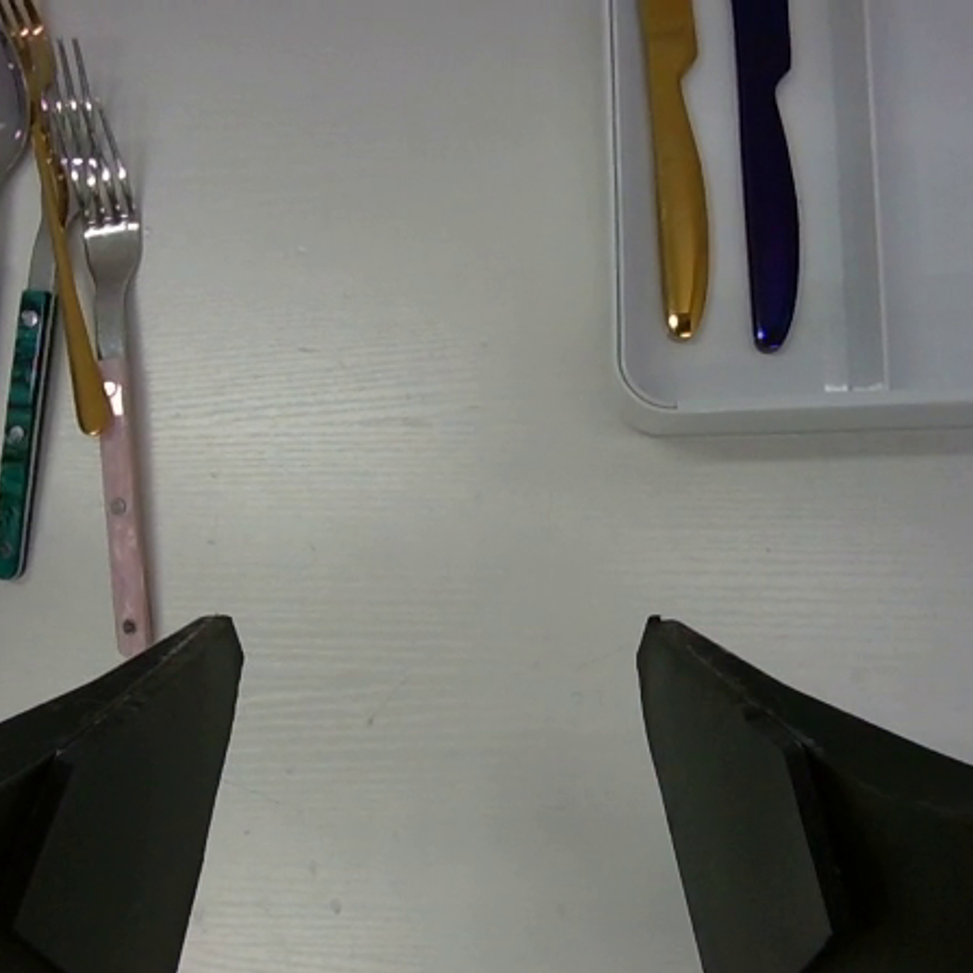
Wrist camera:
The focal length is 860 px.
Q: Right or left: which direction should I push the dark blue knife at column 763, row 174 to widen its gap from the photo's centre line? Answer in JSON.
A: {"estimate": "right"}
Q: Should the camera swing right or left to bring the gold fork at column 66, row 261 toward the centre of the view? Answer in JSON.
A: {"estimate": "left"}
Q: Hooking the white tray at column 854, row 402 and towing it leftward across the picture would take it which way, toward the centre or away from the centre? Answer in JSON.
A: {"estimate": "toward the centre"}
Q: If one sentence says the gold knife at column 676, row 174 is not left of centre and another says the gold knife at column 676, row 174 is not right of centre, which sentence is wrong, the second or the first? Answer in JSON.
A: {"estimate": "the second"}
